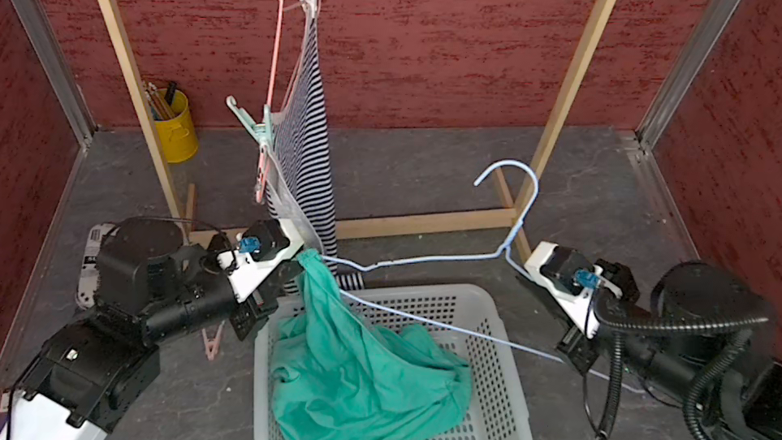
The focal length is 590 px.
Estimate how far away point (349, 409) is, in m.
0.824
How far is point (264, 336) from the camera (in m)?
0.837
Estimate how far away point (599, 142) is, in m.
1.222
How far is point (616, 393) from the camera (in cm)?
49.6
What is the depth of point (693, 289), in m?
0.446
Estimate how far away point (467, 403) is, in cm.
85.7
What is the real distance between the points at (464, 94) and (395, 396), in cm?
63.6
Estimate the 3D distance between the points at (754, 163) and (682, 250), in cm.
20.9
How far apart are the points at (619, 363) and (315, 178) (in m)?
0.535
